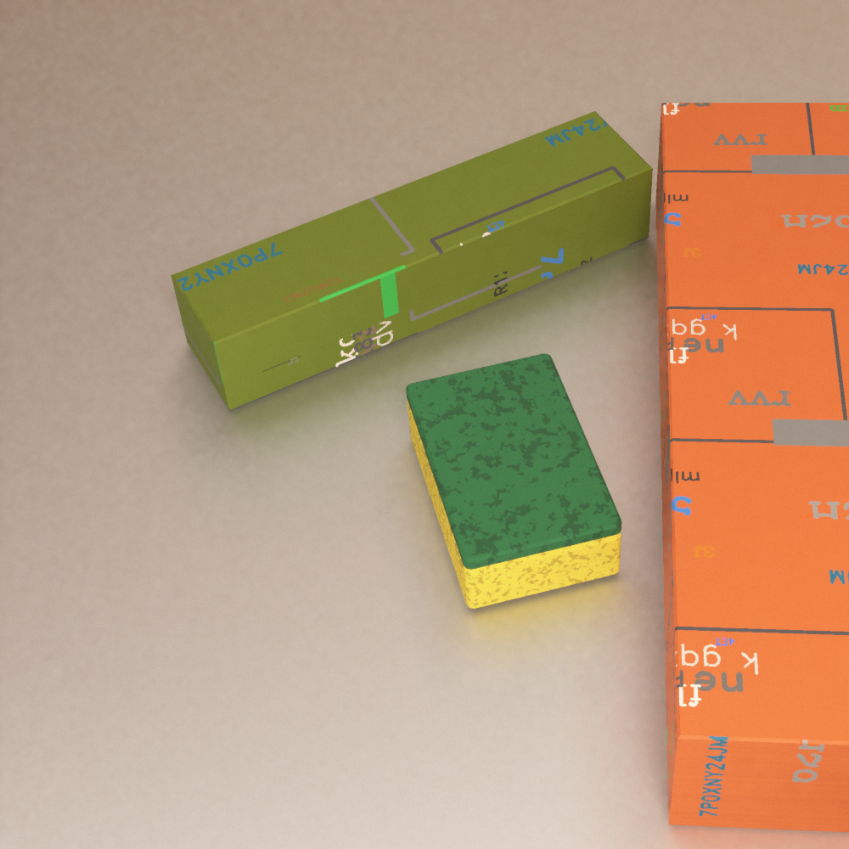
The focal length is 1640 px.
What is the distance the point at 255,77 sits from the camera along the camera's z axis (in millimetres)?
802

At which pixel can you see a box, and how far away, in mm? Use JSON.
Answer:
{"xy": [413, 258], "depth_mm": 650}

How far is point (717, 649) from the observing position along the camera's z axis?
503 millimetres

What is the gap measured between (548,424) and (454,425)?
0.034m

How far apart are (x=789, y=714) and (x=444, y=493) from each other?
15.2cm

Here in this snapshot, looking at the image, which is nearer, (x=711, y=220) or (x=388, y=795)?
(x=388, y=795)

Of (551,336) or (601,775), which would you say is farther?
(551,336)

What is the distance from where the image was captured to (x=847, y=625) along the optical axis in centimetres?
50.6

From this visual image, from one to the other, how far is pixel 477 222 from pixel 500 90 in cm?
14.5

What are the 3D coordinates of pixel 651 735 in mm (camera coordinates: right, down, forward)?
(76, 104, 546)

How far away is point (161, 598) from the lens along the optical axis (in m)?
0.596

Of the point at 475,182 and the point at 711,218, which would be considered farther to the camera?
the point at 475,182

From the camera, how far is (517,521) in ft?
1.874

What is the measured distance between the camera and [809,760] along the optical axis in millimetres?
487

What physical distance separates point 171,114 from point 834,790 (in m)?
0.459

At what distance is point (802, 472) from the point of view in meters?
0.547

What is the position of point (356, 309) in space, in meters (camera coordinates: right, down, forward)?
(-0.027, -0.046, 0.650)

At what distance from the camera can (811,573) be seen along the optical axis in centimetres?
52.0
